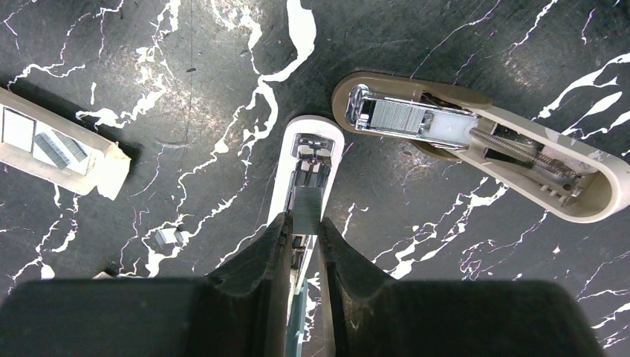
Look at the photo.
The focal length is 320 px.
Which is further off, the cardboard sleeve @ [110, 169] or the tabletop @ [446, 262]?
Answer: The tabletop is further.
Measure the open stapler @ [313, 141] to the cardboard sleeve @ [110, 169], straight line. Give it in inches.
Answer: Roughly 4.1 inches in a straight line.
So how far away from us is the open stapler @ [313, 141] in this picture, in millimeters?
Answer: That's 158 millimeters.
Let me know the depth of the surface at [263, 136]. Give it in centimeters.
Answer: The surface at [263, 136] sits about 16.3 centimeters away.
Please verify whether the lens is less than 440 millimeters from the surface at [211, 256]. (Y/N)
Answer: Y
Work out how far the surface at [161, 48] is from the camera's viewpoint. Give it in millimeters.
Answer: Estimated at 140 millimeters.
